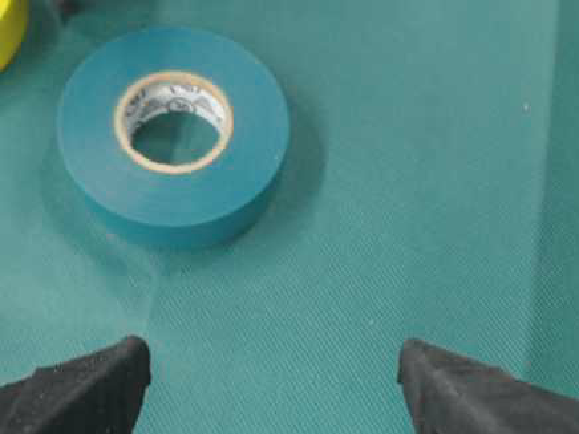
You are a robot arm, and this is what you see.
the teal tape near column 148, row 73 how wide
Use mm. 71 millimetres.
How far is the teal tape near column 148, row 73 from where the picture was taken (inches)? 10.8 inches.
